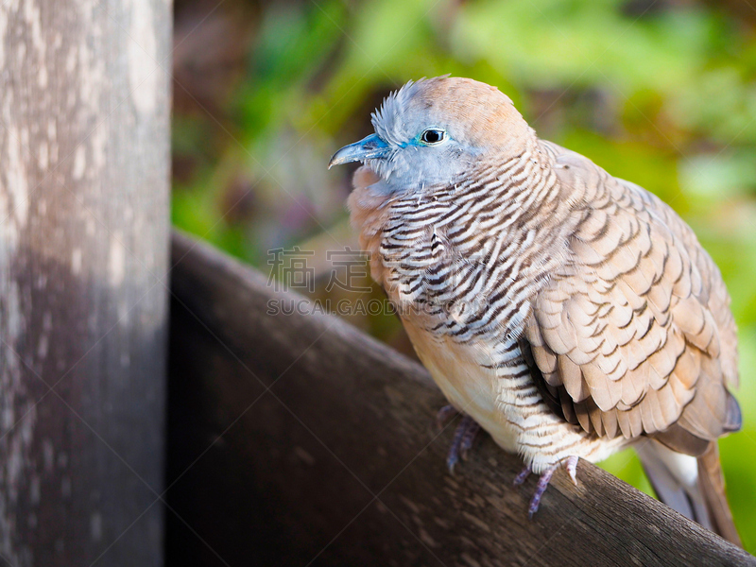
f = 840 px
* **the bird aperture needed:** 2.3 inches.
* **estimated depth of the bird:** 6.1 inches.
